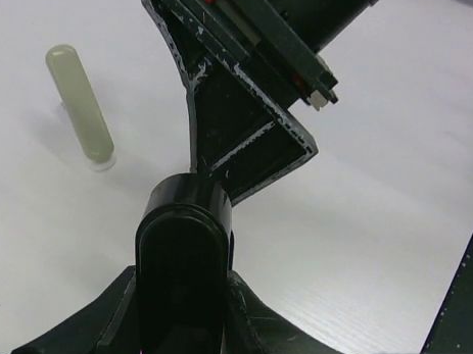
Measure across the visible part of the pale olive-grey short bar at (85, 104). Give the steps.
Physical size ≈ 2.8 cm
Endpoints: (67, 113), (96, 100)
Apparent size = √((96 - 67)² + (113 - 100)²) = 32 px
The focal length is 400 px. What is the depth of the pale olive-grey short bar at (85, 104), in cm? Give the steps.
Distance from the camera = focal length × physical size / apparent size = 400 × 2.8 / 32 = 35.0 cm
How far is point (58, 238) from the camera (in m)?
0.368
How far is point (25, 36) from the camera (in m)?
0.489
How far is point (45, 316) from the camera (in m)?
0.335
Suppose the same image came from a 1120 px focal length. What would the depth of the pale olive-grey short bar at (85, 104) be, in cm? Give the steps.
Distance from the camera = focal length × physical size / apparent size = 1120 × 2.8 / 32 = 98.0 cm
